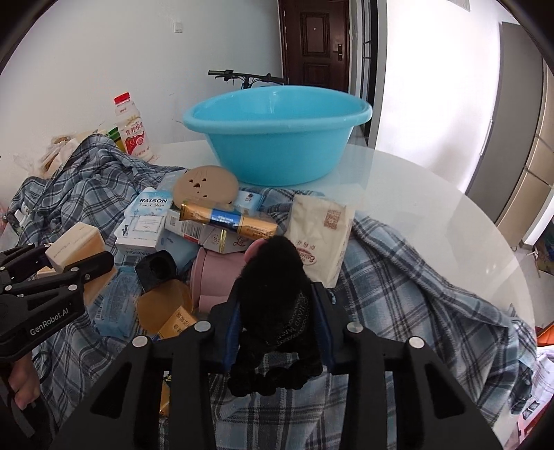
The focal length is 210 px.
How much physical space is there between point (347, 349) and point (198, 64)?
1.613 metres

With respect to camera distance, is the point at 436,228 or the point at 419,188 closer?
the point at 436,228

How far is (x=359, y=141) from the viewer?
2044mm

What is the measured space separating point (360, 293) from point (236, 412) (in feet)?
0.460

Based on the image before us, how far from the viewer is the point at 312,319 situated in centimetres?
10.2

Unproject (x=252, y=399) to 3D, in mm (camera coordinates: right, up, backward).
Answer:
(-17, -122, -119)

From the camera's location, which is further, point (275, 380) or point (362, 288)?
point (362, 288)

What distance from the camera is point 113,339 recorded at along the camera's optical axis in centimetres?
14.2

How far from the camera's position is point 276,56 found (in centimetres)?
241.0

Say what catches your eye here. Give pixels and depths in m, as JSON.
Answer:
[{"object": "white table", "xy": [433, 207], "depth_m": 0.266}]

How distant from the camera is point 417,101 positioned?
95.4 cm

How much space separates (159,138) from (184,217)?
3.576 ft

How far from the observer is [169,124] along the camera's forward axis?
995mm

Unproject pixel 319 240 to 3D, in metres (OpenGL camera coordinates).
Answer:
(0.036, -0.007, -0.175)

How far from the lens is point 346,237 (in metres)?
0.170

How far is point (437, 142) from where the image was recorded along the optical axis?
1092 millimetres

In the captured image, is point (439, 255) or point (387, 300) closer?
point (387, 300)

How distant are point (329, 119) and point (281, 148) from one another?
6.9cm
